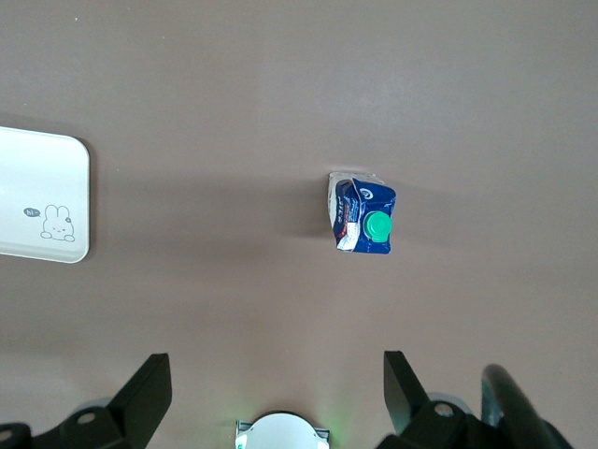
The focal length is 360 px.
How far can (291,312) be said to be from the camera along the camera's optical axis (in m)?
0.657

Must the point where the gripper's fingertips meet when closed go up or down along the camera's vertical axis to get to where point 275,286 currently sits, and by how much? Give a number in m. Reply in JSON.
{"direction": "down", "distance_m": 0.048}

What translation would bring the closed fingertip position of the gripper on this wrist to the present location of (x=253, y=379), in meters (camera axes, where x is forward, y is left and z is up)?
(0.528, 0.081, -0.234)

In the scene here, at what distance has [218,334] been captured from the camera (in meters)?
0.670

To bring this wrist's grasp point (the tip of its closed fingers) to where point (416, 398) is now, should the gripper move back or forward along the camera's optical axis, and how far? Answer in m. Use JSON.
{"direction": "back", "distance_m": 0.050}

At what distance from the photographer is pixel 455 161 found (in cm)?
58.8

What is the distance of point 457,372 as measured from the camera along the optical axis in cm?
68.1

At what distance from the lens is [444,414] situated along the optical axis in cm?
10.2

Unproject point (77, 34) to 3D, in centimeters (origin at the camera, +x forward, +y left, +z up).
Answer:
(55.2, 34.6, 29.6)

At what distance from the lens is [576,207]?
0.602 m

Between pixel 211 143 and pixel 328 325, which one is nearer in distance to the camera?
pixel 211 143

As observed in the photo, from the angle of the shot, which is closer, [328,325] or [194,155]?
[194,155]

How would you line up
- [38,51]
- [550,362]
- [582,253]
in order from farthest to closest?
[550,362], [582,253], [38,51]

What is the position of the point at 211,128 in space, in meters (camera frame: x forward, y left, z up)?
(0.582, 0.145, 0.157)

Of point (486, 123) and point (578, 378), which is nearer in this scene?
point (486, 123)

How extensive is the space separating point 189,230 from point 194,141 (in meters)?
0.151

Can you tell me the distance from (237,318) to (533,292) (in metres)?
0.534

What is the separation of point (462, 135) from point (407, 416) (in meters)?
0.552

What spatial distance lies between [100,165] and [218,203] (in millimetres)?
205

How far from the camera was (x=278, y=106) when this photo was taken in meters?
0.572

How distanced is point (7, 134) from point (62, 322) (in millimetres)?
342

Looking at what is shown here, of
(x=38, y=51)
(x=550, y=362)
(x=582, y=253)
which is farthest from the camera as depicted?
(x=550, y=362)

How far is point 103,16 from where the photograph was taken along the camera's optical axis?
54.6 cm

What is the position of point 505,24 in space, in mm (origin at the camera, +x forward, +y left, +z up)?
(538, -306, 302)

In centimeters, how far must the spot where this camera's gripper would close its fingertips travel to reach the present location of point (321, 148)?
46.4

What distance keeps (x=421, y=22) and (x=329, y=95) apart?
0.567ft

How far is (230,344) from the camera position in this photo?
67.5 cm
